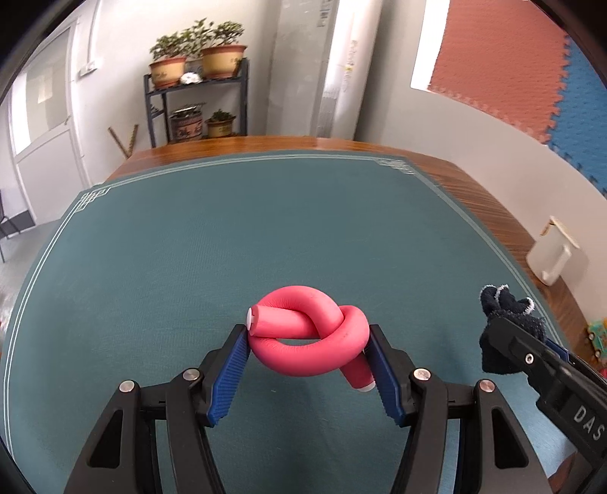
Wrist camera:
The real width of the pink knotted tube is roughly 2.2 inches.
